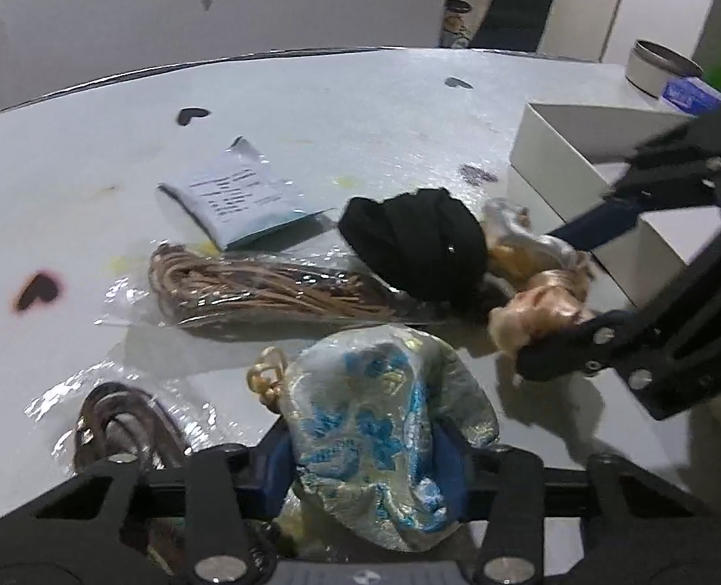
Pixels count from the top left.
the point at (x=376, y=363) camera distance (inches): 5.4
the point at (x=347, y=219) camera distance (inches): 9.2
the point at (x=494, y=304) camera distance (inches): 9.1
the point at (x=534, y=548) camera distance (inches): 2.5
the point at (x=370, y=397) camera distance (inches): 5.4
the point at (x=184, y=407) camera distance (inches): 7.7
